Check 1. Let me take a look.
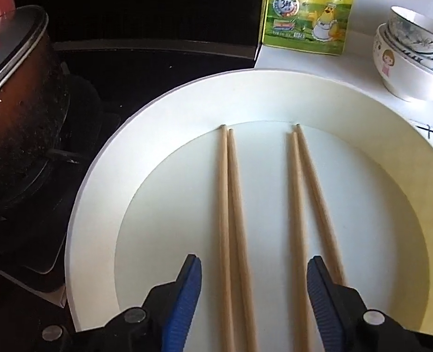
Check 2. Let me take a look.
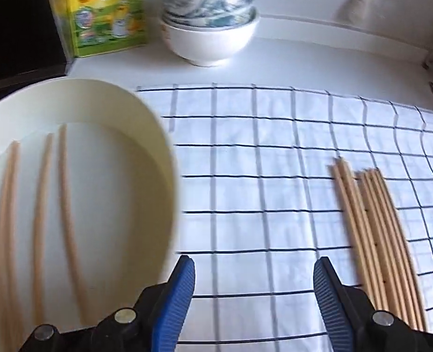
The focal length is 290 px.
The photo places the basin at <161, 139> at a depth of 22.2 centimeters.
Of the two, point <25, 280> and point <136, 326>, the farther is point <25, 280>.
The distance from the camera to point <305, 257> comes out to 24.1 centimeters.
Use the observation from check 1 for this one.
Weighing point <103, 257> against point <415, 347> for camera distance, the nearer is point <415, 347>.
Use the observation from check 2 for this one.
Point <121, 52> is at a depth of 42.3 centimeters.
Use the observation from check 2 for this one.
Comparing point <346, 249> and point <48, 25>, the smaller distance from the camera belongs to point <346, 249>.
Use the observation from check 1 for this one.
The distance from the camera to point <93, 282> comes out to 16.8 centimeters.
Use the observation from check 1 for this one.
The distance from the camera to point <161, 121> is 23.0 centimeters.
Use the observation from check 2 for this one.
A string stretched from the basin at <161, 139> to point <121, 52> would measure 29.0 centimeters.
